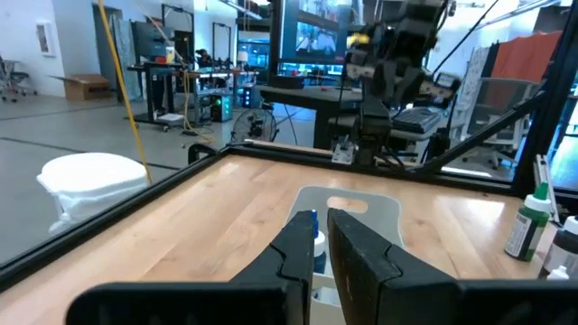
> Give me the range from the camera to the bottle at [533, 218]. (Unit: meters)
Approx. 0.408 m.
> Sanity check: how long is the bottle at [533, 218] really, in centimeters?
Approx. 11.6 cm.
